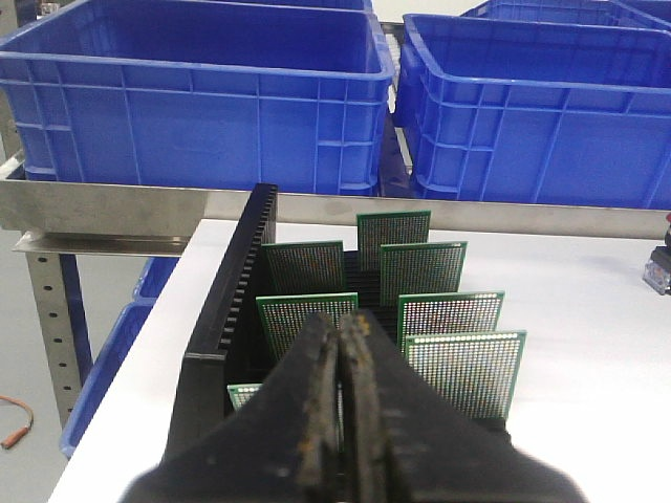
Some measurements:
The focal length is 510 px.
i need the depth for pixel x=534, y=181 Around 0.614 metres.
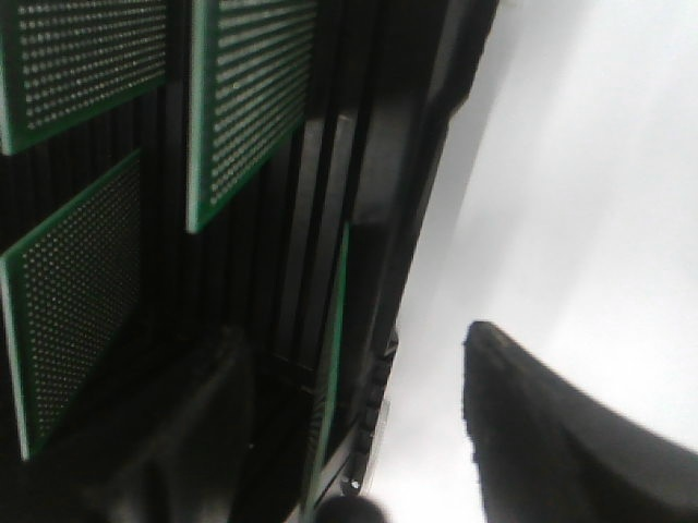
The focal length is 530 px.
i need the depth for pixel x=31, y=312 Around 0.123 metres.
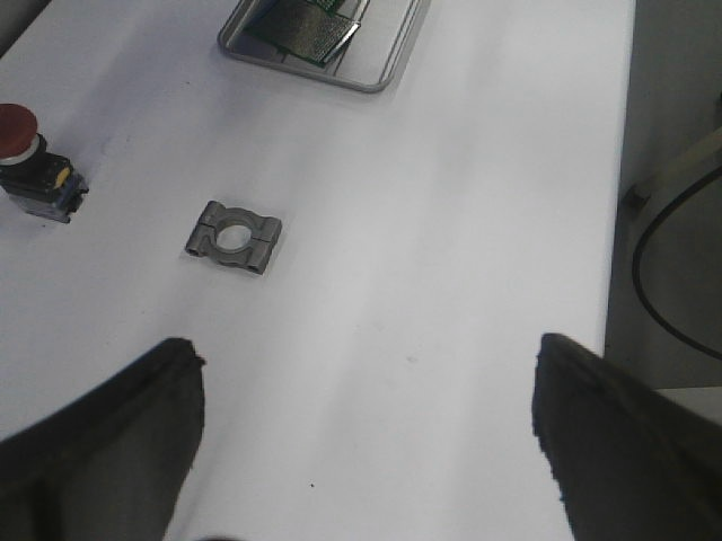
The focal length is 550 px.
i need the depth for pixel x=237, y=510 Around 0.292 metres.
